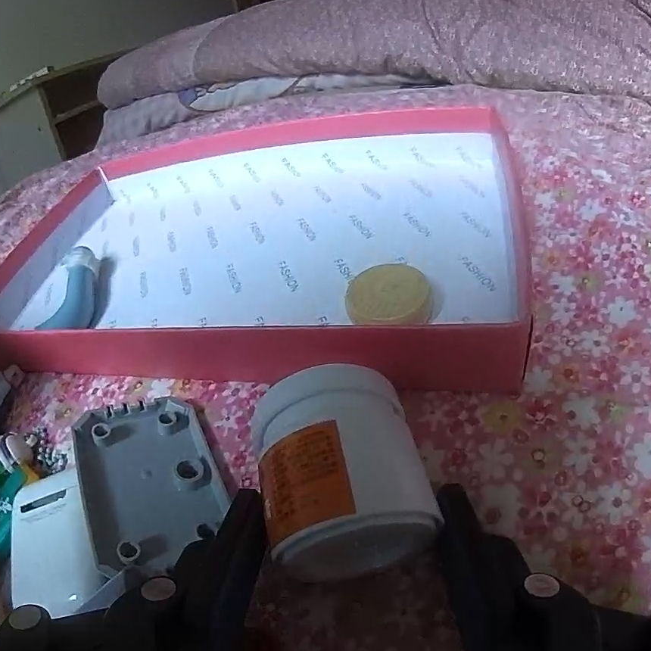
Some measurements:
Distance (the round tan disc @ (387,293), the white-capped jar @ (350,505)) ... 9.2 centimeters
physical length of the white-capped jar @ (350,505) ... 5.4 centimeters
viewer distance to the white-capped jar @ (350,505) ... 9.5 centimeters
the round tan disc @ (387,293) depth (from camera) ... 16.5 centimeters
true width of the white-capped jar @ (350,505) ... 3.8 centimeters
